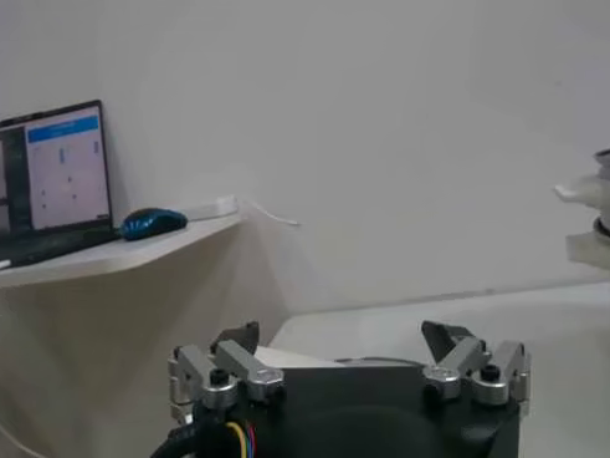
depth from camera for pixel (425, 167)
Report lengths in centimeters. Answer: 66.8 cm.
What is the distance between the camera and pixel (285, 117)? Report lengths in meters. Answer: 0.705 m.
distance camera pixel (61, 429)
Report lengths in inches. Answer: 36.6 in.
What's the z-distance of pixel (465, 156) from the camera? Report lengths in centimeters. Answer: 65.1 cm.
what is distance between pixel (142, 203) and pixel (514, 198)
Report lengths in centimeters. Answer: 66.3 cm.
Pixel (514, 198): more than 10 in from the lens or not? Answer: Yes.
